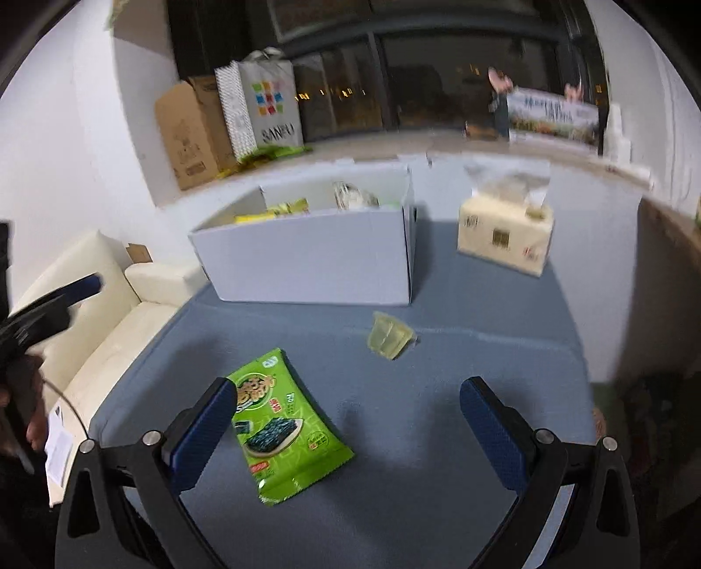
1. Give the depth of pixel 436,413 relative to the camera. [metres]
0.199 metres.
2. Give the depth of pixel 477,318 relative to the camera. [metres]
0.269 metres.
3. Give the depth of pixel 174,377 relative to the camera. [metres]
0.280 metres.
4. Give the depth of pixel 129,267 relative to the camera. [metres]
1.023 metres.
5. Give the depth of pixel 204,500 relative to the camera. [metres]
0.161 metres.
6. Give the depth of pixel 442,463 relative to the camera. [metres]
0.165 metres.
